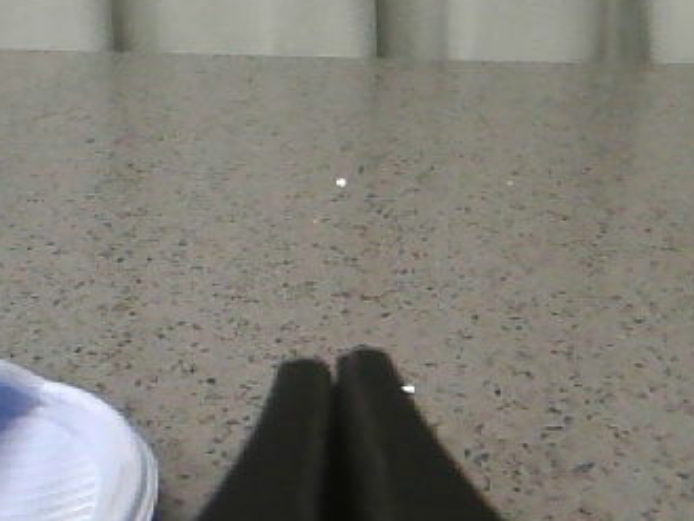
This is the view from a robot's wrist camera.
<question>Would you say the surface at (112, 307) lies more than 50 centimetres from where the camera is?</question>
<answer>no</answer>
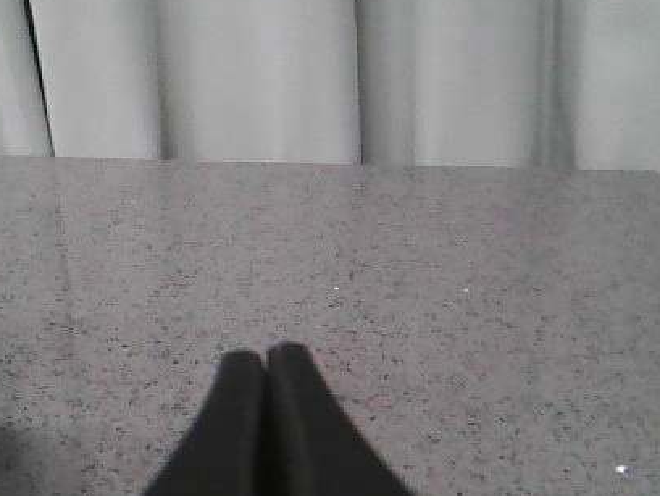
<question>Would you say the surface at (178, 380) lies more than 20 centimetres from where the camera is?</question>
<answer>yes</answer>
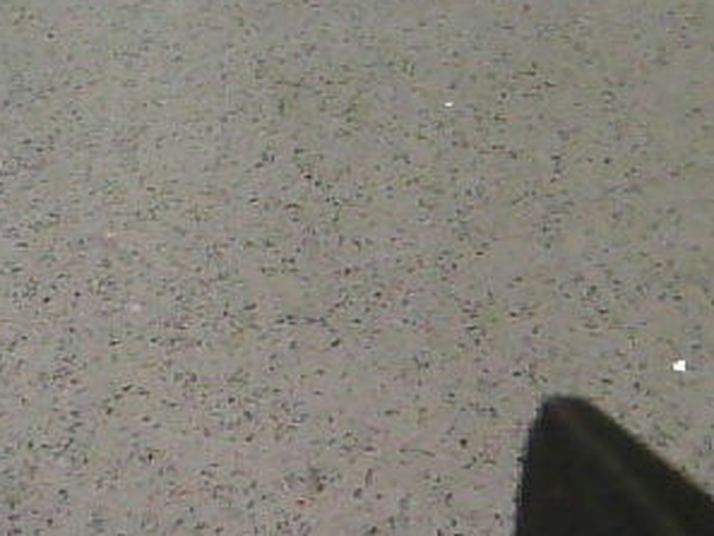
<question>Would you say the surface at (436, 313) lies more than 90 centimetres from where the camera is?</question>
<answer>no</answer>
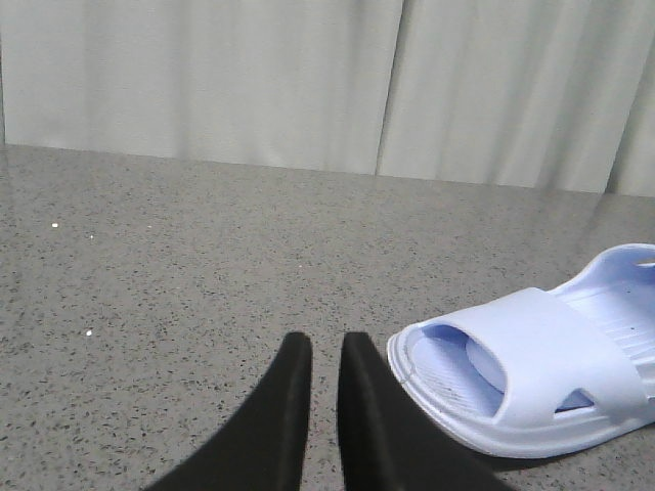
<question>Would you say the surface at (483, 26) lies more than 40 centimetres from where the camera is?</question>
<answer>yes</answer>
